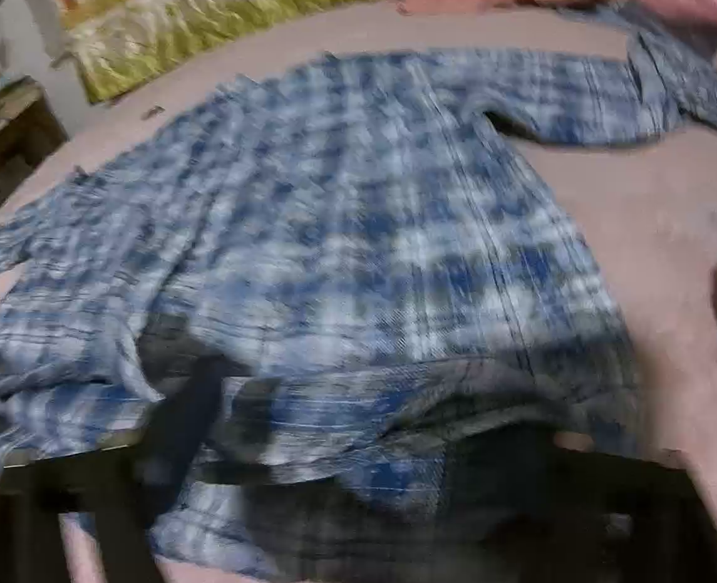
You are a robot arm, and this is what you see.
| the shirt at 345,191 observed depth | 0.269 meters. |
